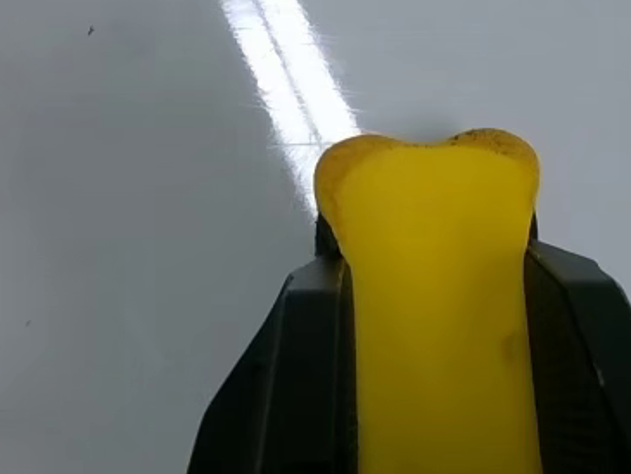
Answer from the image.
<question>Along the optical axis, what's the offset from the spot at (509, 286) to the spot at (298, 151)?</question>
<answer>By about 3.8 cm.</answer>
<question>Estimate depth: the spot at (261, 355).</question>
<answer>Around 7.5 cm.</answer>
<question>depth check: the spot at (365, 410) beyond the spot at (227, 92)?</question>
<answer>no</answer>
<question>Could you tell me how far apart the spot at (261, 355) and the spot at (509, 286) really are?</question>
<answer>Best guess: 3.6 cm.</answer>
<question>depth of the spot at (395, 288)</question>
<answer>It's roughly 9.0 cm from the lens.</answer>
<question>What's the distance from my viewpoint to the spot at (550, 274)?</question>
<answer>Estimated at 8.1 cm.</answer>
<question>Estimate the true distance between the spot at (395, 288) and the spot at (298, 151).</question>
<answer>I get 4.6 cm.</answer>
